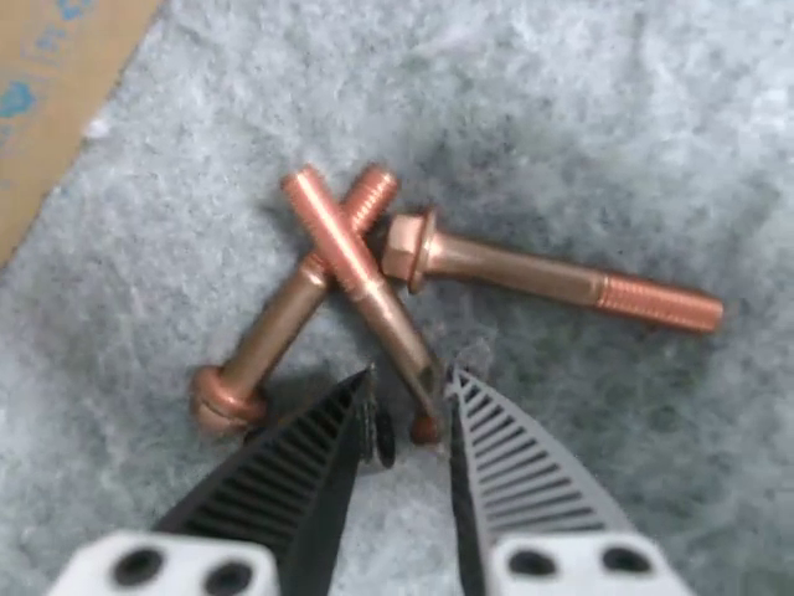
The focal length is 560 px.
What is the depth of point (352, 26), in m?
0.122
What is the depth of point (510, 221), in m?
0.127
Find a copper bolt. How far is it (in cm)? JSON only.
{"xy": [419, 251], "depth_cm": 11.9}
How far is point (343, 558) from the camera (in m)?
0.153
